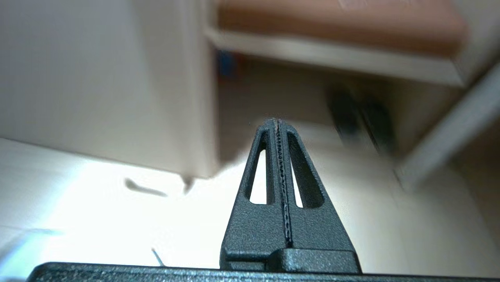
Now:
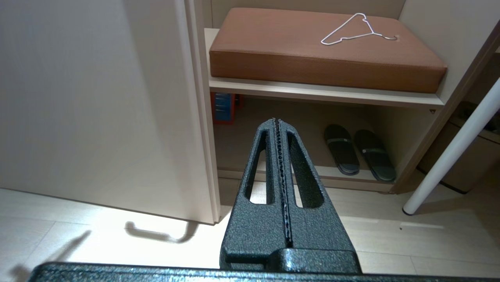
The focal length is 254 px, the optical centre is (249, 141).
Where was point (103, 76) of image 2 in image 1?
[93, 27]
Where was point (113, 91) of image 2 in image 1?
[105, 44]
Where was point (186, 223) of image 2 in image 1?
[182, 177]
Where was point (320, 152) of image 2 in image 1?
[322, 116]
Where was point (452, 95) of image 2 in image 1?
[470, 66]
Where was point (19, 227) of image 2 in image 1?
[21, 177]
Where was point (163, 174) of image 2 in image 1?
[161, 133]
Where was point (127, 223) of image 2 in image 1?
[125, 180]
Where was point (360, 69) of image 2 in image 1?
[375, 31]
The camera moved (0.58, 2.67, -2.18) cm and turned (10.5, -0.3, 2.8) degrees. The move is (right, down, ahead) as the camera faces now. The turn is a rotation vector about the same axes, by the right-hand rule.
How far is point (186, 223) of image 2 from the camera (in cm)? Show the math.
Same point in image 1: (182, 177)
Lens distortion: small
With the camera's turn undone = (182, 177) rotated by (-10.5, 0.3, -2.8) degrees = (183, 230)
Shift in y = 230 − 223 = 7 px, too small to triangulate
Estimated depth ≈ 89.2 cm
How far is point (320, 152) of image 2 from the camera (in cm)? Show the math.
Same point in image 1: (322, 116)
Lens distortion: small
With the camera's turn undone = (322, 116) rotated by (-10.5, 0.3, -2.8) degrees = (323, 159)
Shift in y = 159 − 152 = 7 px, too small to triangulate
Estimated depth ≈ 106.8 cm
